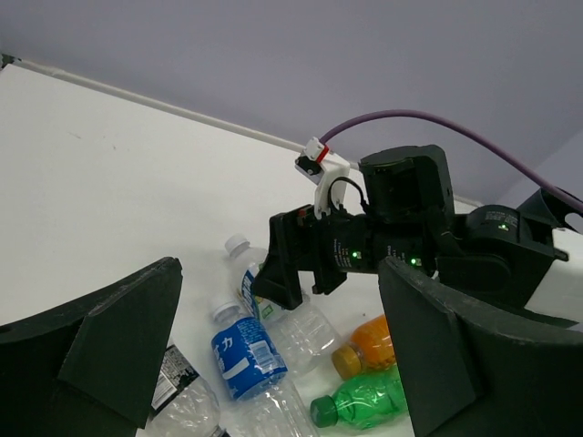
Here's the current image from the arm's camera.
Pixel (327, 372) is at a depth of 45.7 cm.
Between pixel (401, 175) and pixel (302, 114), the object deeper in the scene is pixel (302, 114).
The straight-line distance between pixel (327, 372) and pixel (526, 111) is 73.1 cm.
